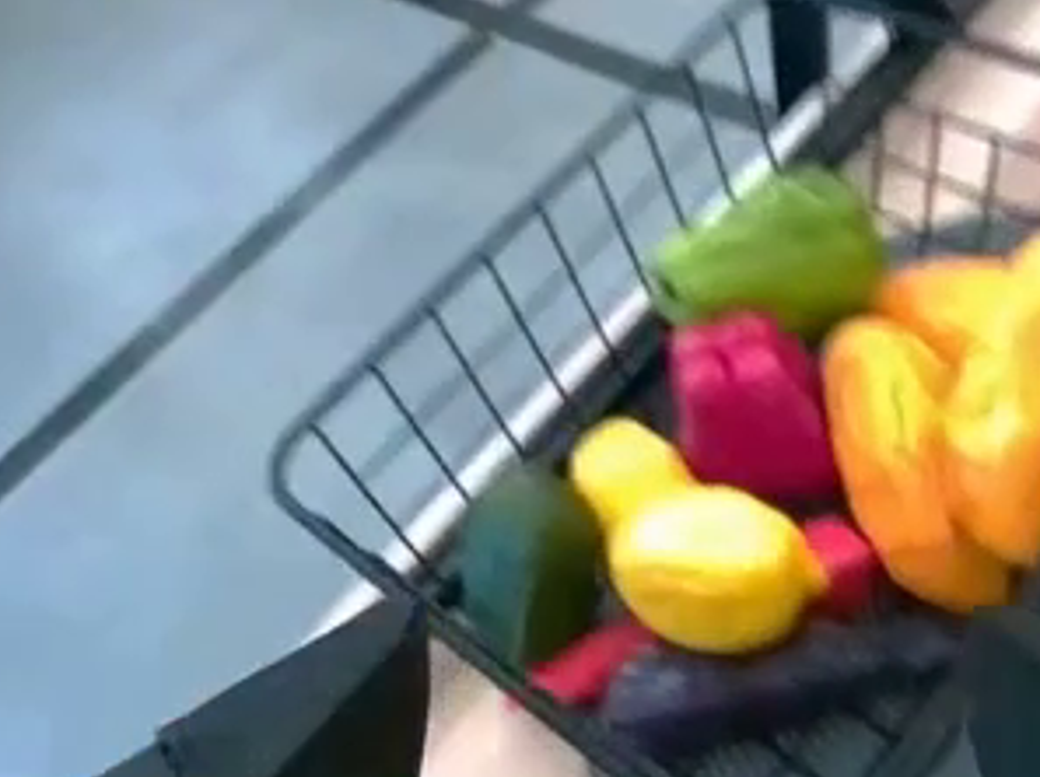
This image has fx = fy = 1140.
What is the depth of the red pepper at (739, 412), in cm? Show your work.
Physical span ≈ 5.3 cm
Edge pixels: (679, 423), (821, 398)
Span in the image = √((821 - 679)² + (423 - 398)²) = 144 px
Depth = focal length · physical span / span in the image = 1140 · 5.3 / 144 = 42.0 cm
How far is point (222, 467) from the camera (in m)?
1.683
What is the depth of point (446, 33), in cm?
217.9
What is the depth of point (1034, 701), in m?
0.092
